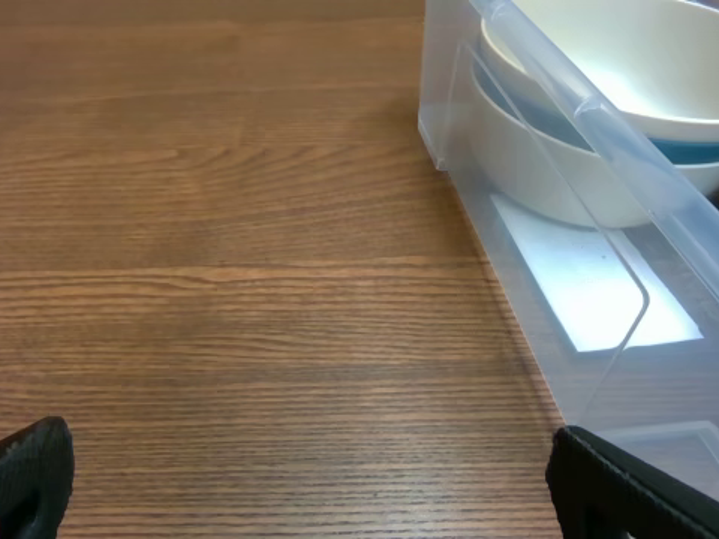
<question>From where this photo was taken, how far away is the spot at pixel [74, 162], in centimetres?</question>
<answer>34.1 cm</answer>
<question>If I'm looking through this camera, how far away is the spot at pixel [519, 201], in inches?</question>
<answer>12.4 in</answer>
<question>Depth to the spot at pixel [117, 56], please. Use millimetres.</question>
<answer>458 mm</answer>
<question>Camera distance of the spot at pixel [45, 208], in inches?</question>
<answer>12.0 in</answer>
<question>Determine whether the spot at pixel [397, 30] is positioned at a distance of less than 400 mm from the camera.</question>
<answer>no</answer>
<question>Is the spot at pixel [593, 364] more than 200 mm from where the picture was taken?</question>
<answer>yes</answer>
